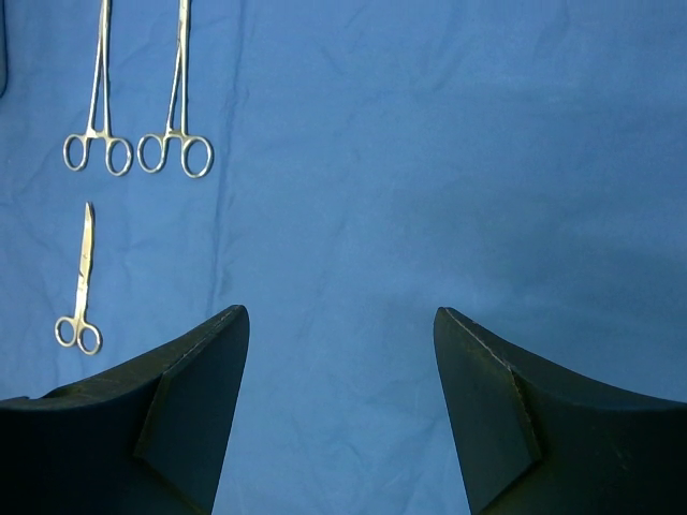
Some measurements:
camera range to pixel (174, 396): 8.8 centimeters
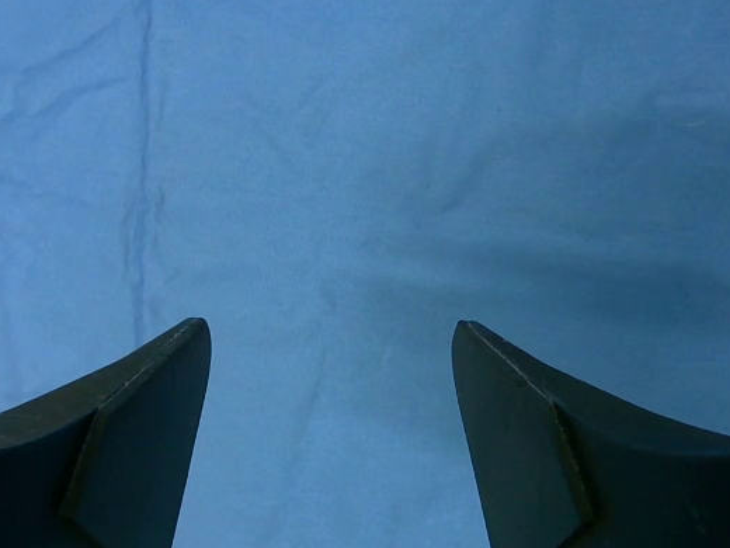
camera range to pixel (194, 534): 29.5 centimeters
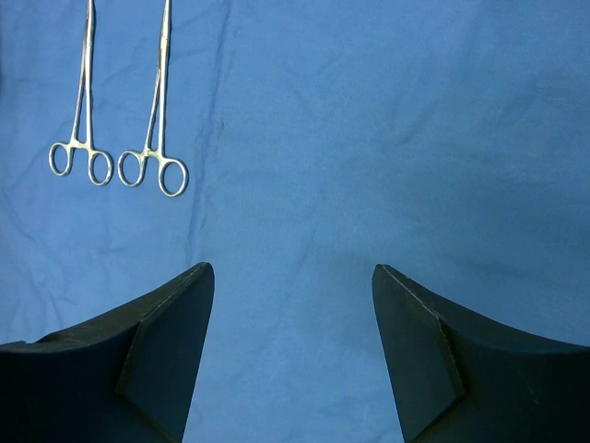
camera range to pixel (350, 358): 26.6 centimeters
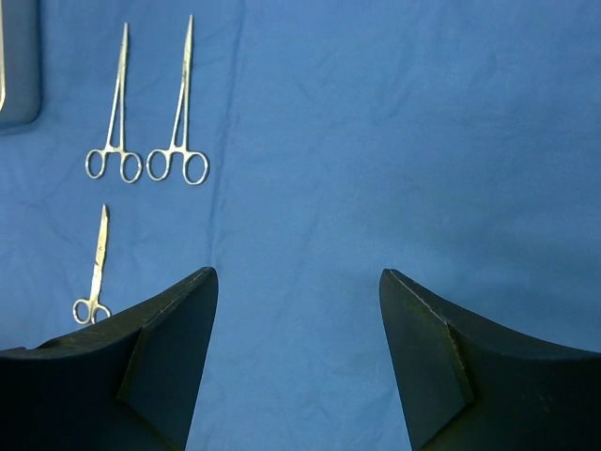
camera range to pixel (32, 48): 41.4 centimeters
